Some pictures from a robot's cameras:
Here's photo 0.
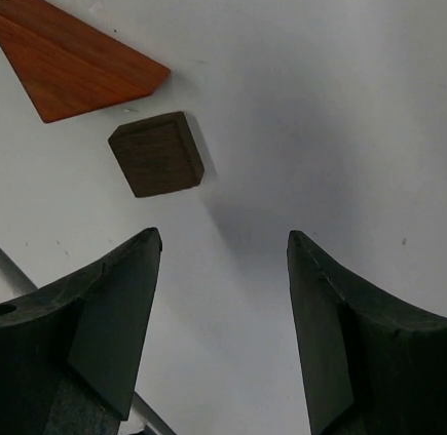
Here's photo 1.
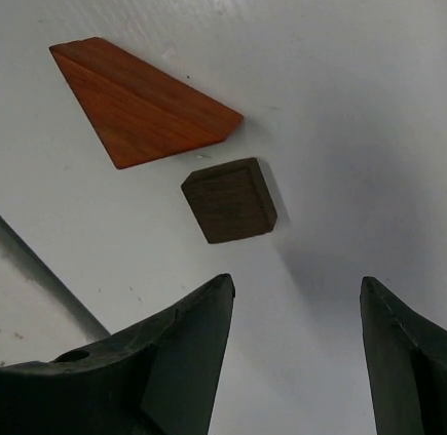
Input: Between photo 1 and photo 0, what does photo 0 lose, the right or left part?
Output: left
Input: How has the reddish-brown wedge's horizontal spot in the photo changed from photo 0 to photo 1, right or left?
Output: right
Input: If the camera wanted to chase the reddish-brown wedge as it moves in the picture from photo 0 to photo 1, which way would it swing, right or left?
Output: right
